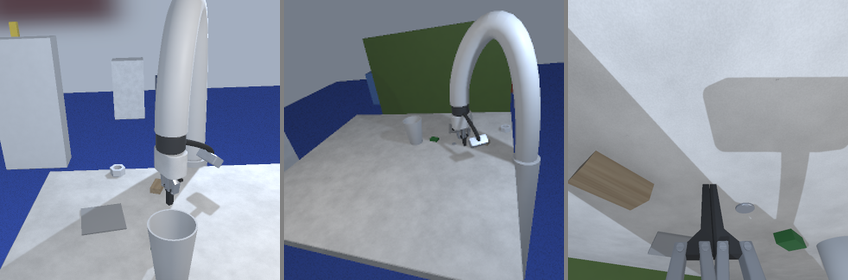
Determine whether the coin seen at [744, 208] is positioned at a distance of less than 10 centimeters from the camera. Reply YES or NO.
NO.
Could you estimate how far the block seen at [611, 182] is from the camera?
10.2 centimeters.
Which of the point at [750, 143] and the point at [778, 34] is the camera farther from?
The point at [750, 143].
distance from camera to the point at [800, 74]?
7.4 centimeters.
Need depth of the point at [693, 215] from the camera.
16.5 centimeters.
